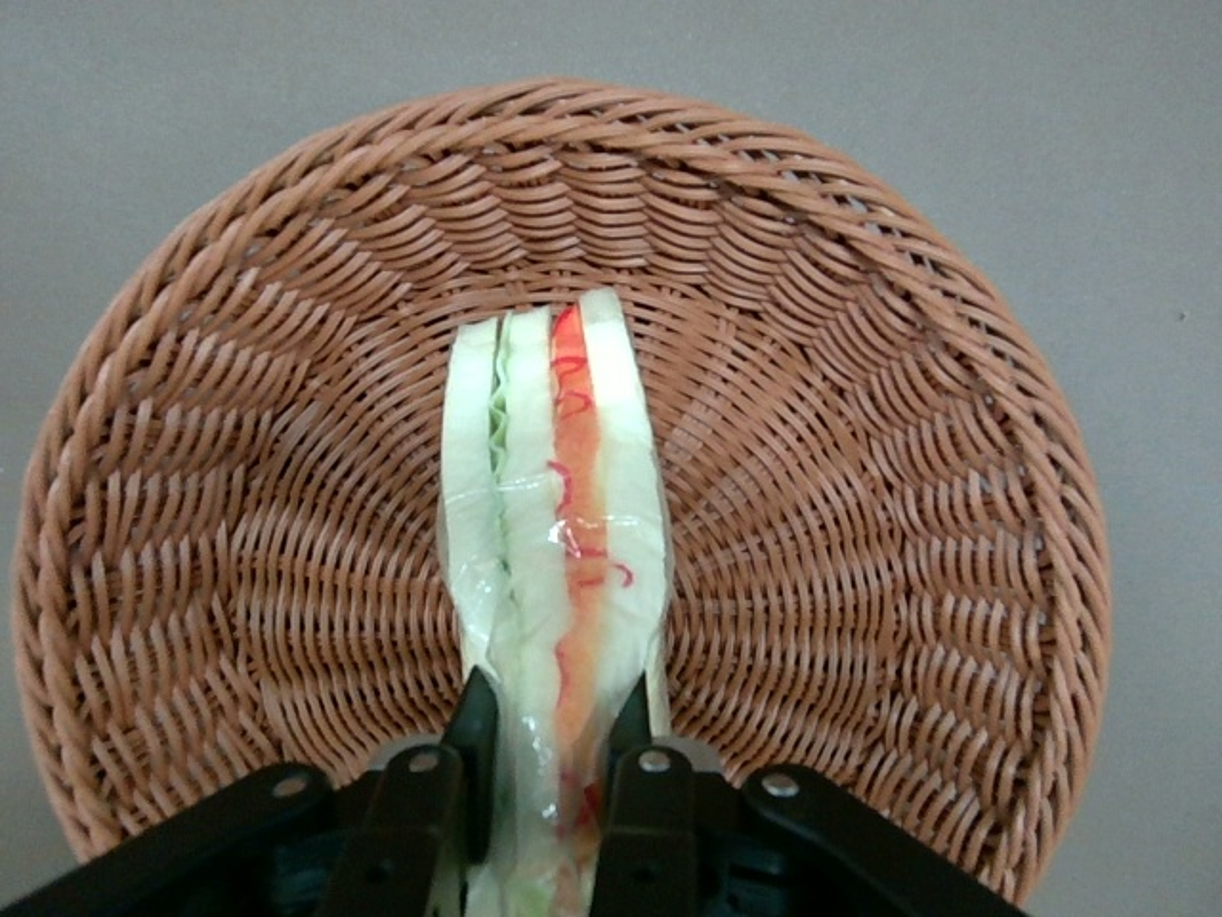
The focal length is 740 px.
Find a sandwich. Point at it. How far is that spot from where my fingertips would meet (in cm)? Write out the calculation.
Where the fingertips would meet: at (561, 706), depth ≈ 16.3 cm
Sandwich: at (554, 516), depth ≈ 15.6 cm
Ahead = object depth - fingertip depth = 15.6 - 16.3 = -0.7 cm
Right of the fingertips ≈ -0.1 cm
Down from the fingertips ≈ -4.2 cm
Total distance = sqrt(ahead^2 + right^2 + down^2) = sqrt((-0.7)^2 + (-0.1)^2 + (-4.2)^2) = 4.3 cm
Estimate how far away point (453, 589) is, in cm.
15.2
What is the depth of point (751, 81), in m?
0.23
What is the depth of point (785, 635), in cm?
23.7
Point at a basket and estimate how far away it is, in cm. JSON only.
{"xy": [898, 574], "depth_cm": 23.6}
